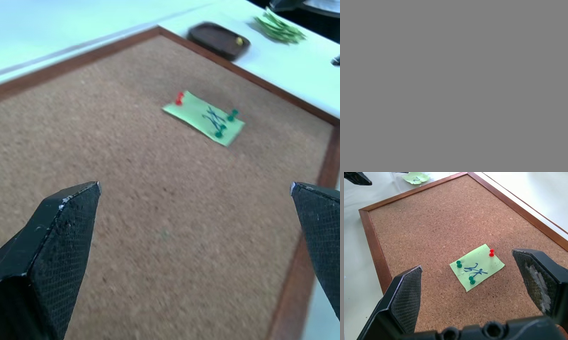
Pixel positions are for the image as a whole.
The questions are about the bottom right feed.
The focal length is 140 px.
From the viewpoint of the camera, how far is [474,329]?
0.052 meters

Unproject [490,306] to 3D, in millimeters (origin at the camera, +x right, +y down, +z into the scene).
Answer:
(49, 69, 189)

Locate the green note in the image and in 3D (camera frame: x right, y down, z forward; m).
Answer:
(477, 270), at (0.036, 0.023, 0.217)

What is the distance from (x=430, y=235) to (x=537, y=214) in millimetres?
229

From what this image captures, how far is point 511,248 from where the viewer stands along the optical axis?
9.44 inches

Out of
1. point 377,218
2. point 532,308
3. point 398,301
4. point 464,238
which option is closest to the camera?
point 398,301

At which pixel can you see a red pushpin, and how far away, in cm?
(491,252), 23.1 cm

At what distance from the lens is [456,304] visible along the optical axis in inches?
7.47

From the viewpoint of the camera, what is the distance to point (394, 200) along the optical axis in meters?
0.317

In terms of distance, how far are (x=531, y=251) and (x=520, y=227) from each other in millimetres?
210

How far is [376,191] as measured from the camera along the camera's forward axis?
342mm

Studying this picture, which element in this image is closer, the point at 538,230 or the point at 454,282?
the point at 454,282

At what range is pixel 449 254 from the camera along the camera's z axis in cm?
23.5

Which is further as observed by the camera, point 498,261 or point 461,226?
point 461,226

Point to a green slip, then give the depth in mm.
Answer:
[416, 177], 375 mm

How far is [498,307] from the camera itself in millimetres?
187

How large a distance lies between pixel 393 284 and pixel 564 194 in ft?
1.425

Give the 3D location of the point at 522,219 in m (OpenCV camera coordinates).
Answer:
(0.139, -0.074, 0.278)

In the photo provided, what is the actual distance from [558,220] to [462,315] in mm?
276

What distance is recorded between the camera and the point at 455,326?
17.5 cm
